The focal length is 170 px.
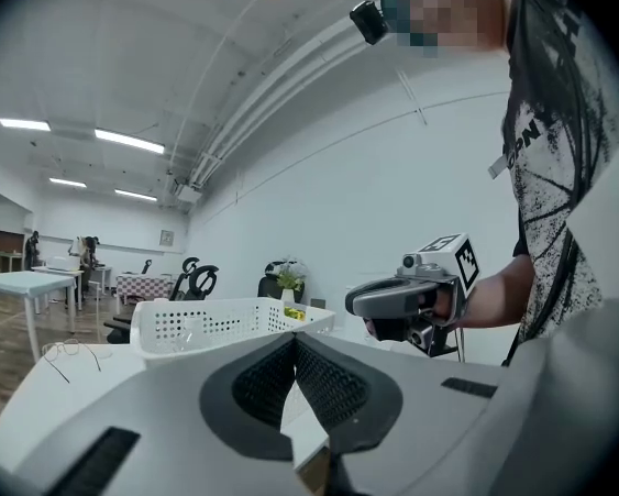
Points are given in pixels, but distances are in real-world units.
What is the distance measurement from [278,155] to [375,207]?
1430 mm

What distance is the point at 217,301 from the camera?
0.373 metres

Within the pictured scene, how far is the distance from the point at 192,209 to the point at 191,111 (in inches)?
145.19

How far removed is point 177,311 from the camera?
29.3 cm

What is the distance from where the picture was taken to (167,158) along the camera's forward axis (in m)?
2.840

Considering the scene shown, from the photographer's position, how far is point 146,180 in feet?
11.105

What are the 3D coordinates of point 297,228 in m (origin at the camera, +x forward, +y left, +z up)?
(1.510, 0.109, 0.182)

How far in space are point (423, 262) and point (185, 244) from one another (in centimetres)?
678.4

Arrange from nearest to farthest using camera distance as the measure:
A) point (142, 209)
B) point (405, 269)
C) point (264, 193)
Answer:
point (405, 269), point (264, 193), point (142, 209)

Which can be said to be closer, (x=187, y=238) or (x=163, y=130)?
(x=163, y=130)

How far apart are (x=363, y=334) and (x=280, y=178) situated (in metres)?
1.705

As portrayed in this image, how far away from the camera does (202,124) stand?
228.6 cm

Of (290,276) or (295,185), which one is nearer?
(290,276)

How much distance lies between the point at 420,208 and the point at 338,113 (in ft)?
3.946

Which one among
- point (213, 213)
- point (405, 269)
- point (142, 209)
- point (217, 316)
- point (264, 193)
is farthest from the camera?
point (142, 209)

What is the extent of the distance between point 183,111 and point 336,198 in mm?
3065

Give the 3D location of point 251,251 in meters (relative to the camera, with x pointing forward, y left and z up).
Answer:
(1.999, 0.729, -0.041)

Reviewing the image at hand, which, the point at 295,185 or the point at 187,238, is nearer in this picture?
the point at 295,185

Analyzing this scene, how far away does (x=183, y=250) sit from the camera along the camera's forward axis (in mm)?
5070

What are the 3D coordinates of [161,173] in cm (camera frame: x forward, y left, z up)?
(327.1, 395.7, 207.4)

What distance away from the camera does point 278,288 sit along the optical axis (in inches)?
55.56

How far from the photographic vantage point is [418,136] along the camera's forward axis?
2.935ft

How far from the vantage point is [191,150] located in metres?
2.836
